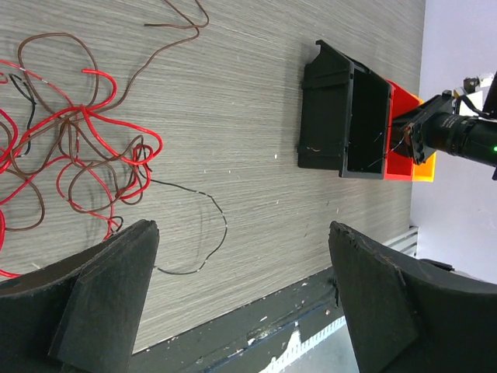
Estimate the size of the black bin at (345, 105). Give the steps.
Real span: about 14.4 cm
Edges: (340, 176), (349, 58)
Span in pixels = sqrt((349 - 340)^2 + (176 - 58)^2) = 118 px
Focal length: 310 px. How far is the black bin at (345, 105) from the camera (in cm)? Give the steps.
Distance = focal length * real span / span in pixels = 310 * 14.4 / 118 = 37.8 cm
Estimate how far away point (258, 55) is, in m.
0.365
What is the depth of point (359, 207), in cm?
58.2
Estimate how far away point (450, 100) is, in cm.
44.9
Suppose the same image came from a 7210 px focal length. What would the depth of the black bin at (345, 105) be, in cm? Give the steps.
Distance = focal length * real span / span in pixels = 7210 * 14.4 / 118 = 879.9 cm
